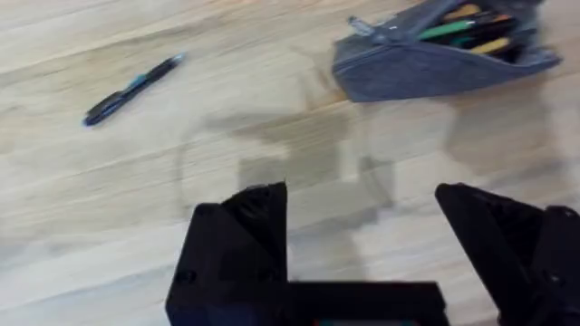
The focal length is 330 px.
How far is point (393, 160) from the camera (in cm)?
41.2
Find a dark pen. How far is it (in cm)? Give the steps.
Pixel: (134, 88)
Edge pixels: (83, 124), (184, 53)
Size in the image = sqrt((184 - 83)^2 + (124 - 53)^2) = 123 px
Actual size: about 14.4 cm
Depth = focal length * actual size / size in the image = 330 * 14.4 / 123 = 38.6 cm
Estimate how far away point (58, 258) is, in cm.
40.4
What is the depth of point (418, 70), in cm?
34.2
